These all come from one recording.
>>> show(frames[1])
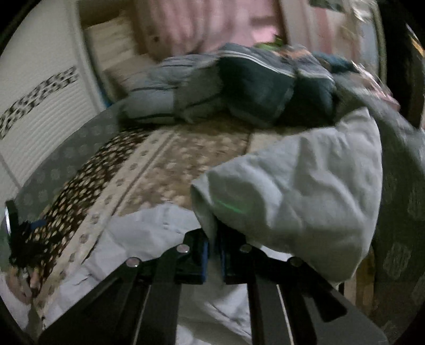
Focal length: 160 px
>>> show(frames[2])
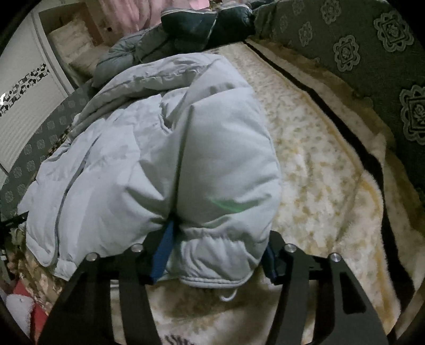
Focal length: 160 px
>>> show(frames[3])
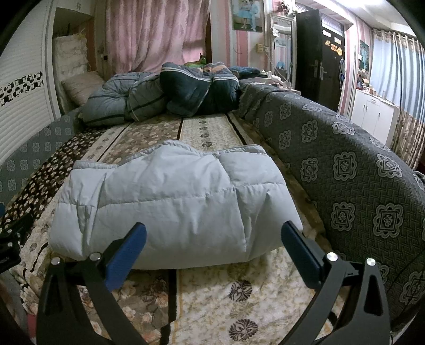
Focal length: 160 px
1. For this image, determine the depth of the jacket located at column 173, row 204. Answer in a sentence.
Its depth is about 26.6cm.
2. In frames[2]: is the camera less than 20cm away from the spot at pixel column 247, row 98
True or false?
true
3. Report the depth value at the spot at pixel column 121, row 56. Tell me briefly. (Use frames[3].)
About 144.7cm from the camera.
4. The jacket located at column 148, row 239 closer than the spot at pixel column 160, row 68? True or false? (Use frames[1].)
true
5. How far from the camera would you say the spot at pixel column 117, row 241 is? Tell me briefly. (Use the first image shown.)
About 37.6cm.
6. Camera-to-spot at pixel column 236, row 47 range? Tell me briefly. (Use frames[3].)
163.7cm from the camera.
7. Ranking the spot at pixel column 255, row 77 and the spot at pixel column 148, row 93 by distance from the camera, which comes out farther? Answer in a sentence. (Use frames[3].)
The spot at pixel column 255, row 77 is the more distant one.
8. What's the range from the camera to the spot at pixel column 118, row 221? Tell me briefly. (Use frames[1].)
Depth: 40.8cm.
